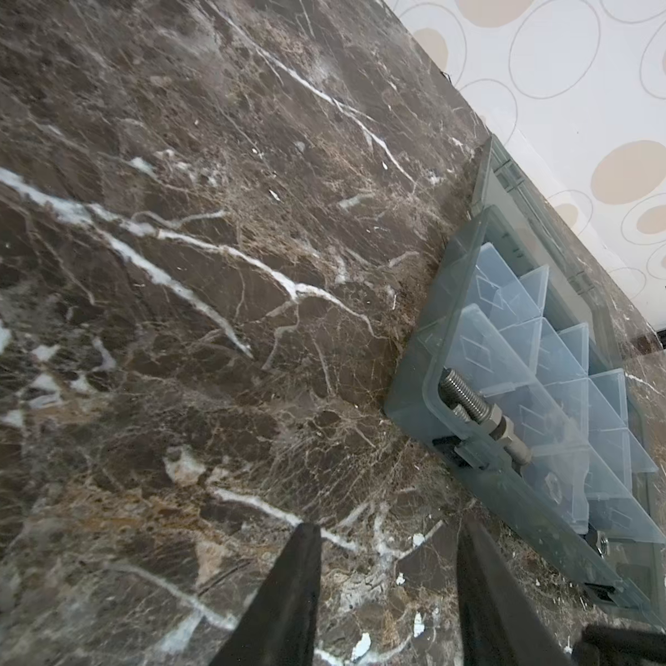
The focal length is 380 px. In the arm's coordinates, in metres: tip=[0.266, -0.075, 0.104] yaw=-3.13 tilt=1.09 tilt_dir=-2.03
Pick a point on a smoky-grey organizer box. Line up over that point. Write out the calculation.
Smoky-grey organizer box: at (516, 327)
Where the gripper would land: (235, 539)
Error right in the picture ≈ 0.193 m
Error up in the picture ≈ 0.141 m
Picture right, in the arm's axes = (cos(yaw), sin(yaw)) = (cos(-3.13), sin(-3.13)) = (-1.000, -0.012)
Picture up, in the arm's axes = (-sin(yaw), cos(yaw)) = (0.012, -1.000)
Move = error right × picture right + error up × picture up = 0.193 × (-1.000, -0.012) + 0.141 × (0.012, -1.000) = (-0.191, -0.143) m
Target = tip + move = (0.266, -0.075) + (-0.191, -0.143) = (0.075, -0.218) m
Distance to move = √((-0.191)² + (-0.143)²) = 0.239 m
Lined up before moving (within 0.02 m)? 0.239 ≥ 0.02, so no
